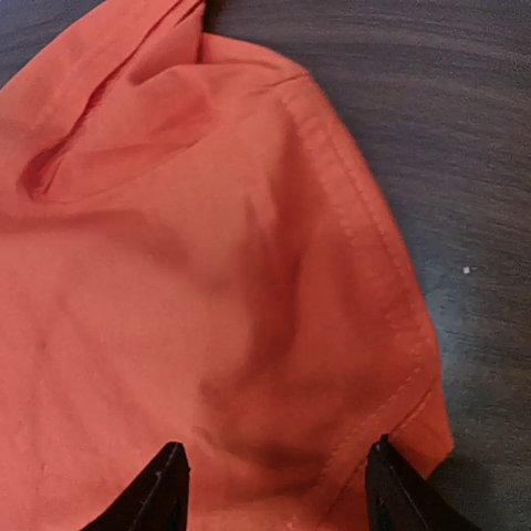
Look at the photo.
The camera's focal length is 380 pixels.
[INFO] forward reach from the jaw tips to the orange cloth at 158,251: 0.051 m
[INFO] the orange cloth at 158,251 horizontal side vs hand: left
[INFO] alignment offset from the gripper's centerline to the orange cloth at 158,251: left by 0.040 m, up by 0.041 m
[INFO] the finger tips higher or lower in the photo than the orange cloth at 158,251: lower
